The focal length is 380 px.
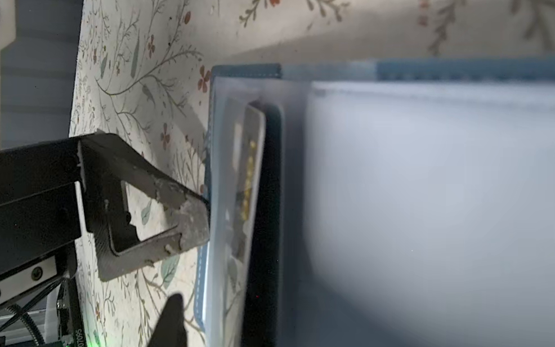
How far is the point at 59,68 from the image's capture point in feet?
1.714

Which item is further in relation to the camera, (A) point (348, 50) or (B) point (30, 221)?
(B) point (30, 221)

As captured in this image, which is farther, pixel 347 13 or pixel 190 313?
pixel 190 313

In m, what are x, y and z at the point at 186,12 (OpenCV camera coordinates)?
(-0.048, -0.079, 0.185)

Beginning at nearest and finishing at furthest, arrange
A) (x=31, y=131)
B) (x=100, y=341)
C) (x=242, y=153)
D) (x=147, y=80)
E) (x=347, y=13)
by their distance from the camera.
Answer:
(x=347, y=13), (x=242, y=153), (x=147, y=80), (x=100, y=341), (x=31, y=131)

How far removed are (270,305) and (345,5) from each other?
0.082 m

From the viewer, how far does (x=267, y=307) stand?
119 mm

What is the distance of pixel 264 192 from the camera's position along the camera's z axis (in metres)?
0.122

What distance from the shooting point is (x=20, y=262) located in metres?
0.157

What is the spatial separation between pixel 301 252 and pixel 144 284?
166 millimetres

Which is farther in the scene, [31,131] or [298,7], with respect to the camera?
[31,131]

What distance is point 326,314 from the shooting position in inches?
4.10

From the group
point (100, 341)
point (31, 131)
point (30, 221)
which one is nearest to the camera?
point (30, 221)

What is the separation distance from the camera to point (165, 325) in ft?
0.280

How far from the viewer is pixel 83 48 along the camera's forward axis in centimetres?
44.4

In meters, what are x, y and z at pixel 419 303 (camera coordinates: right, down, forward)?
(0.027, 0.023, 0.087)

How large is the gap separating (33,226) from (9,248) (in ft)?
0.041

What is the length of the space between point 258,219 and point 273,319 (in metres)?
0.026

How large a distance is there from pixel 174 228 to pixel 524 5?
0.130 m

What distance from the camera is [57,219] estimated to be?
0.172m

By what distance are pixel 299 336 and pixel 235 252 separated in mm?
29

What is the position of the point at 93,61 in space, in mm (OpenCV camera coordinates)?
(-209, -117, 390)

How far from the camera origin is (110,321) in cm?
31.0
